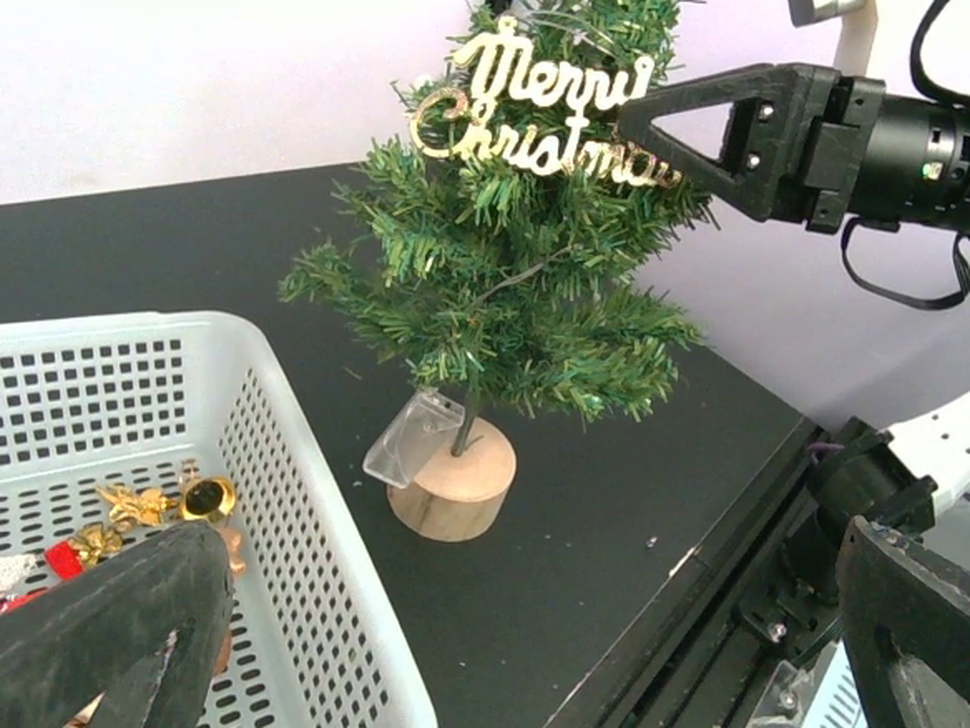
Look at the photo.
Operator: How far across, left or right, is the tree at pixel (504, 295) from the jaws? Roughly is fine. Reply in plain English.
Robot: Around 2 cm to the left.
Operator: Gripper needs to go left or right to reach the ornament at pixel (145, 507)? Reply in plain English.
Robot: Left for the ornament at pixel (145, 507).
Operator: what's the forward distance to the ornament at pixel (145, 507) from the fingertips along the approach axis
Roughly is fine. Reply in plain English.
Robot: The ornament at pixel (145, 507) is 26 cm ahead.
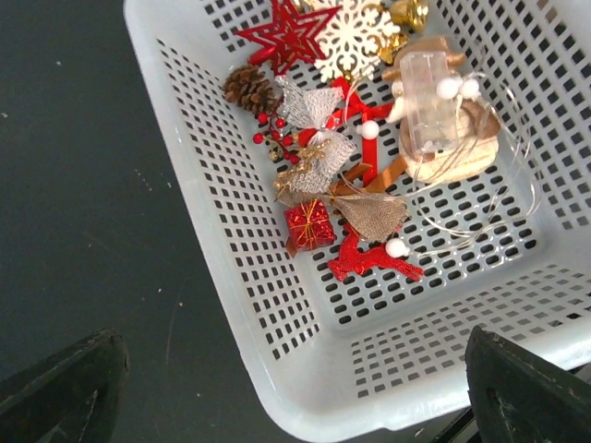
Operator: How far across, left or right, is the pine cone at pixel (247, 88) from the jaws? Roughly is fine. Reply in plain English.
Robot: Around 5 cm to the left.
Operator: Gripper needs to go left or right to reach the white snowflake at pixel (349, 37)? Reply in plain English.
Robot: Right for the white snowflake at pixel (349, 37).
Operator: what's the forward distance to the red gift box at pixel (308, 223) from the fingertips along the approach axis
Roughly is fine. Reply in plain English.
Robot: The red gift box at pixel (308, 223) is 18 cm ahead.
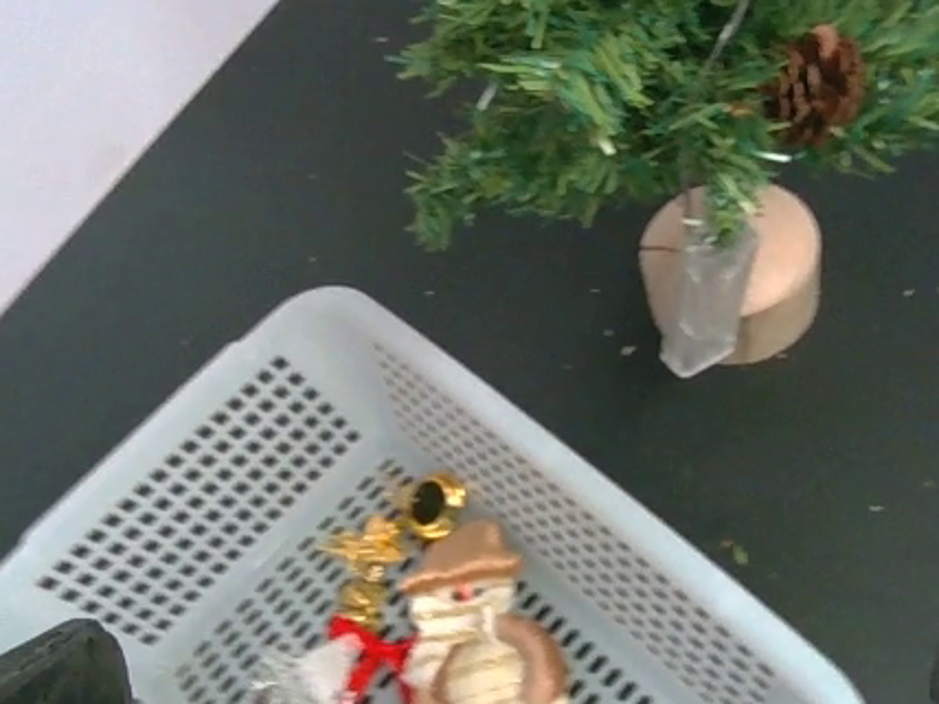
Operator: How far across, left or right, is the brown pine cone at pixel (817, 95) from the jaws? Roughly is fine. Reply in plain English.
Robot: Around 9 cm to the right.
Operator: Gripper needs to go left or right to reach the ornament at pixel (485, 670)? Reply in plain English.
Robot: Left for the ornament at pixel (485, 670).
Operator: what's the forward distance to the tree at pixel (586, 5) from the fingertips along the approach axis
Roughly is fine. Reply in plain English.
Robot: The tree at pixel (586, 5) is 21 cm ahead.
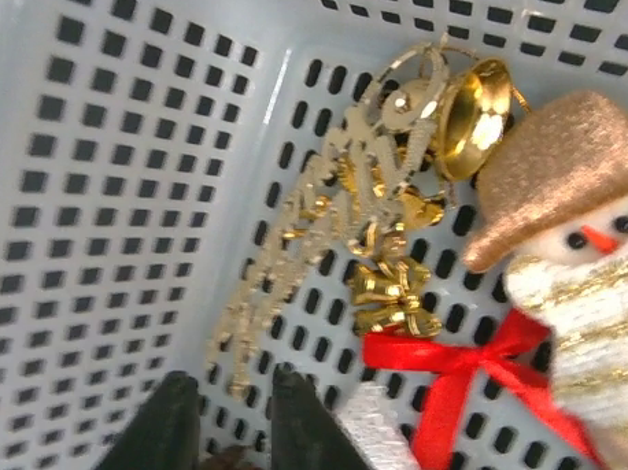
Operator: How far across, left or right, is the basket at pixel (167, 39) from the jaws? Roughly is fine. Reply in plain English.
Robot: Around 2 cm to the left.
Operator: Gripper needs to go left or right to reach the red gift at pixel (521, 333)? Reply in plain English.
Robot: Right for the red gift at pixel (521, 333).
Operator: what's the forward distance to the red gift at pixel (521, 333) from the fingertips along the approach axis
Roughly is fine. Reply in plain English.
Robot: The red gift at pixel (521, 333) is 6 cm ahead.
